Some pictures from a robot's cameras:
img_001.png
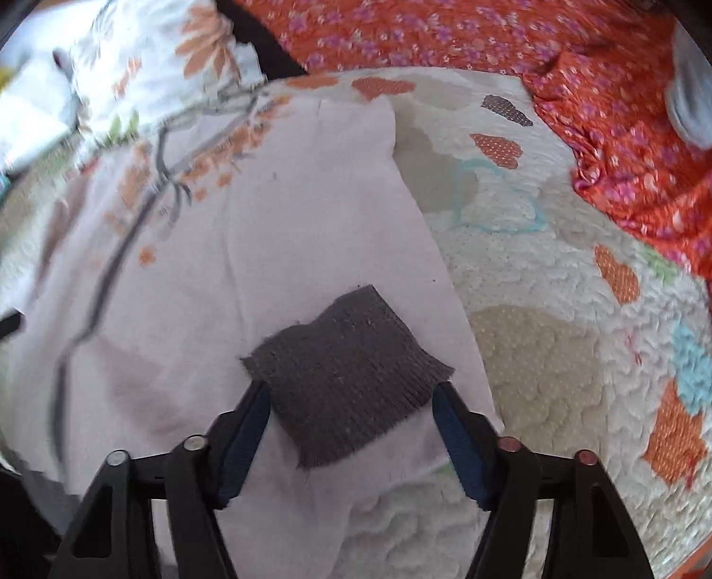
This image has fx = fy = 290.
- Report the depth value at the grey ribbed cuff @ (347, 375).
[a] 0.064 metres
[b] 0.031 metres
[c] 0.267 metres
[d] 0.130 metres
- [d] 0.130 metres
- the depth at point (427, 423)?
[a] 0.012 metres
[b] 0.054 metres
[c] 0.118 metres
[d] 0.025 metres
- [c] 0.118 metres
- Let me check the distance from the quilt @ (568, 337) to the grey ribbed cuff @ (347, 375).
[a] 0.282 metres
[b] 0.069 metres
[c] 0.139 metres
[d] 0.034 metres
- [c] 0.139 metres
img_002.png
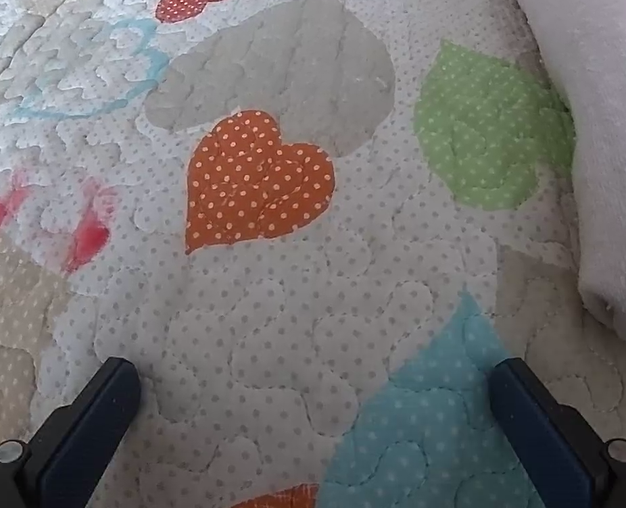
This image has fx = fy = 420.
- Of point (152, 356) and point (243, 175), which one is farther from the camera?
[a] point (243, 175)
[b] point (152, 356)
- [a] point (243, 175)
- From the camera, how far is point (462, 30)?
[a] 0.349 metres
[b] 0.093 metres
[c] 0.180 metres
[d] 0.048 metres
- [c] 0.180 metres
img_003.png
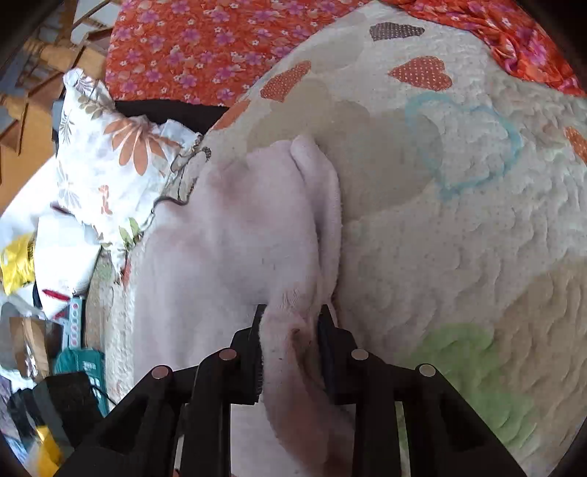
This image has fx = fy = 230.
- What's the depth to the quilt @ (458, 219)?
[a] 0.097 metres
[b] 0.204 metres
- [a] 0.097 metres
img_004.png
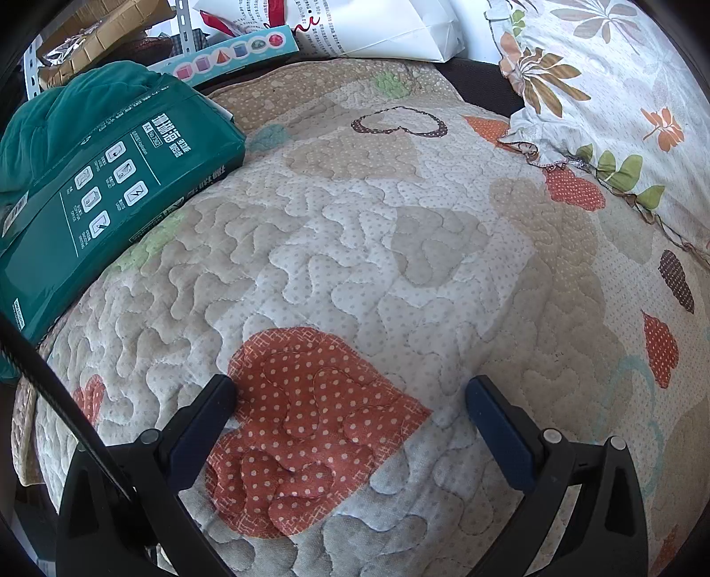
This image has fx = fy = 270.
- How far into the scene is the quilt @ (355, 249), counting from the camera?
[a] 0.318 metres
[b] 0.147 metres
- [b] 0.147 metres
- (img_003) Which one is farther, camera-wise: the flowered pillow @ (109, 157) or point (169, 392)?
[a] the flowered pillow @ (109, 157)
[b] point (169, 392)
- [a] the flowered pillow @ (109, 157)
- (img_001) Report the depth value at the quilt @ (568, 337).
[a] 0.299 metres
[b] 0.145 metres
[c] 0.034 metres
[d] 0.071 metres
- [b] 0.145 metres
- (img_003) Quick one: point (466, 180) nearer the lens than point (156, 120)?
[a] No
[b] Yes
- [b] Yes
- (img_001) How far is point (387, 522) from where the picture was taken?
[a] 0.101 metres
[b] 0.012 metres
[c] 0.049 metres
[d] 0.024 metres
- [a] 0.101 metres
